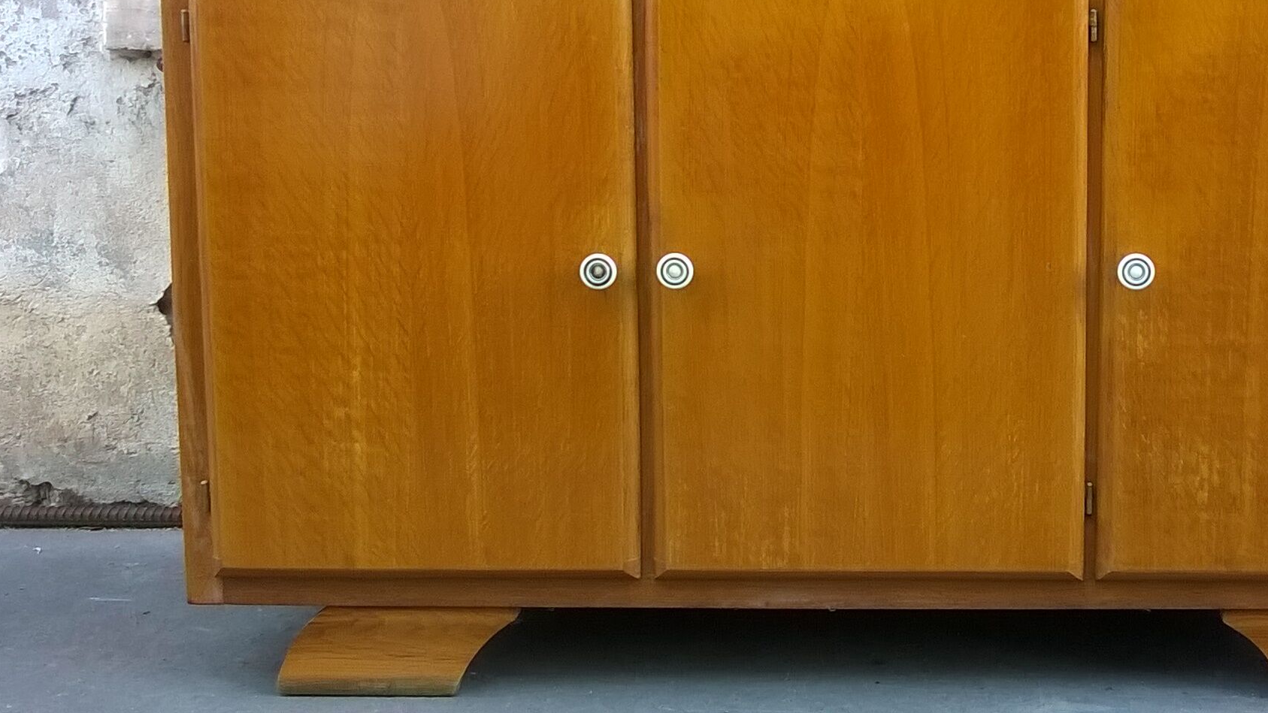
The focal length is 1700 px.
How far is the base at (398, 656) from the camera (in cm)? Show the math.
Edge pixels: (279, 690), (517, 609)
Physical size ≈ 28.4 cm
Size in the image = √((517 - 279)² + (690 - 609)²) = 251 px
Distance = focal length × physical size / size in the image = 1700 × 28.4 / 251 = 192.4 cm
